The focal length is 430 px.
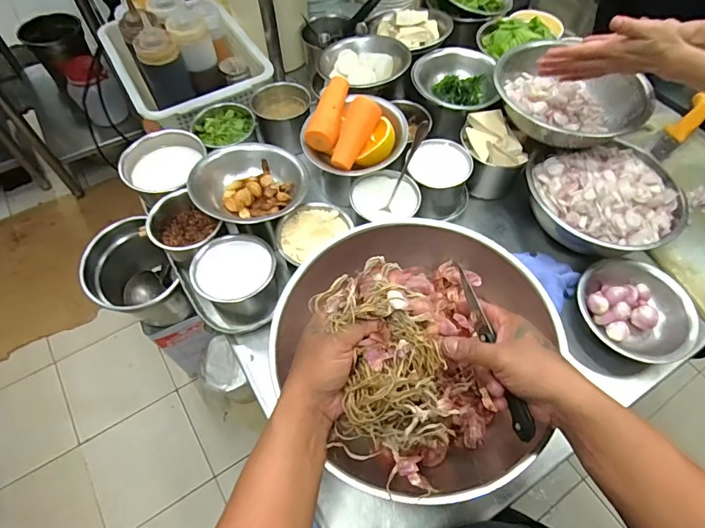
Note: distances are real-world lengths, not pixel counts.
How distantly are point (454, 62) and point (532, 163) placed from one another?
231mm

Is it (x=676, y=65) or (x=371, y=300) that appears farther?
(x=676, y=65)

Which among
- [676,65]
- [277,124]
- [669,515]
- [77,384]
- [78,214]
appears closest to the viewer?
[669,515]

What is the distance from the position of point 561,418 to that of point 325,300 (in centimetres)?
23.1

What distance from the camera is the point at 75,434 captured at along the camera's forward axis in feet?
4.521

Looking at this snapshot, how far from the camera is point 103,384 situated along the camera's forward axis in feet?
4.759

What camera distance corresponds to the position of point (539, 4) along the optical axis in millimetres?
2147

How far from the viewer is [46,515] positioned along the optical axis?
125.2 centimetres

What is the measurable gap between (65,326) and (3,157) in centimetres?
88.1

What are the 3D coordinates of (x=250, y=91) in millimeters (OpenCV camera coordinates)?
(-174, -296, 740)

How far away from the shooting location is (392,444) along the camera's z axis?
38.2 centimetres

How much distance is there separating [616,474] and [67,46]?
2307mm

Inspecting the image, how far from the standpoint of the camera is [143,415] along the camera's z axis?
139.1cm

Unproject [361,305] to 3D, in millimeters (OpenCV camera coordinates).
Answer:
(9, 39, 395)

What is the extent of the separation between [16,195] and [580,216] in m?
2.166

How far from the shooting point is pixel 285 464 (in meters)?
0.343

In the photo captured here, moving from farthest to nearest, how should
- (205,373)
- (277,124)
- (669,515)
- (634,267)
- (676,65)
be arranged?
(205,373)
(277,124)
(634,267)
(676,65)
(669,515)

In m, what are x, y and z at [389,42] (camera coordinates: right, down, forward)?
(0.063, -0.371, 0.713)

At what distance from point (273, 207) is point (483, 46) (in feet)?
1.658

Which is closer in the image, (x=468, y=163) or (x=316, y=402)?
(x=316, y=402)

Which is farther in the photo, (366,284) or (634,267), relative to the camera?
(634,267)

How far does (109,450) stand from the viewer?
4.410ft

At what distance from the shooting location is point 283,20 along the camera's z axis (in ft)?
2.540
